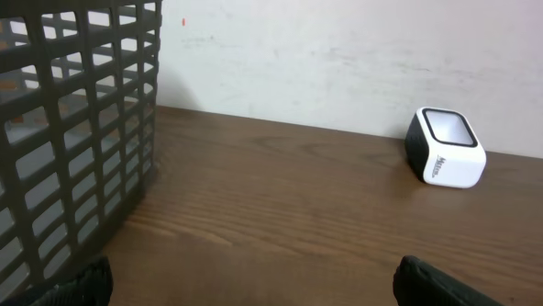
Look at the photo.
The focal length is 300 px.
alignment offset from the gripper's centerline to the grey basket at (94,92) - 0.113 m to the left; 0.026 m up
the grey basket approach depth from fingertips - 0.142 m
